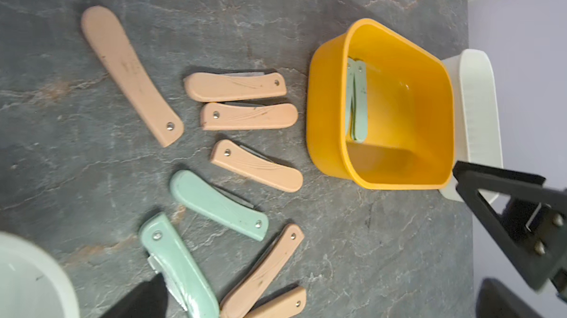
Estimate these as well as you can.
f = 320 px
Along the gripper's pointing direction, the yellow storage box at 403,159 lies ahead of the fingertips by 32.4 cm.
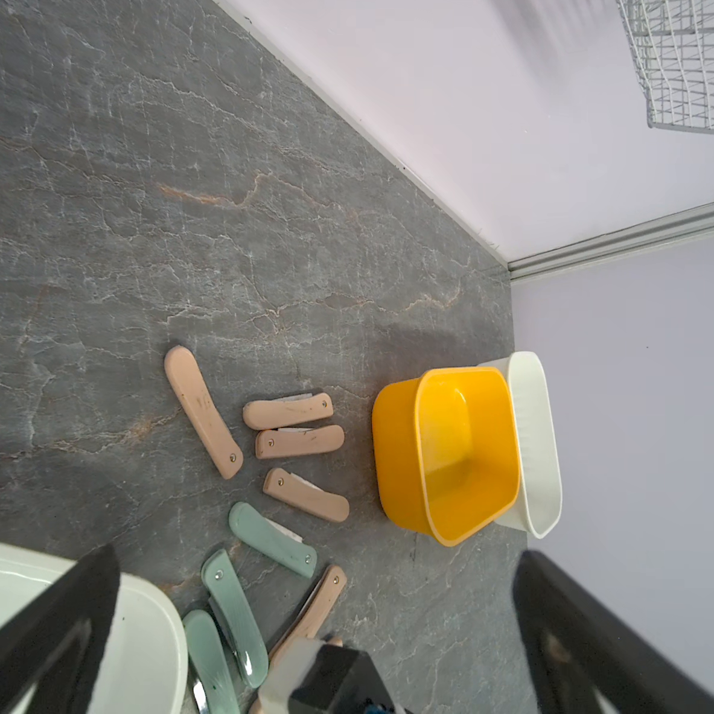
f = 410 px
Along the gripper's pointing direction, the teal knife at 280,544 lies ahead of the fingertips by 16.3 cm.
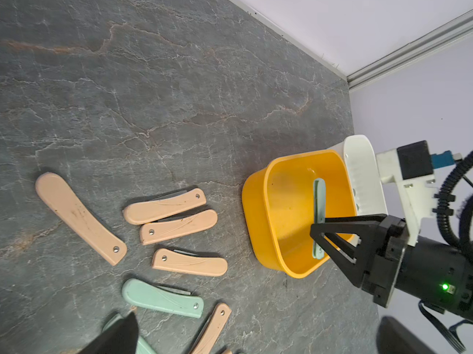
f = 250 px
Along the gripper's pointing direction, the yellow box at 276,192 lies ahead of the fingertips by 32.7 cm.
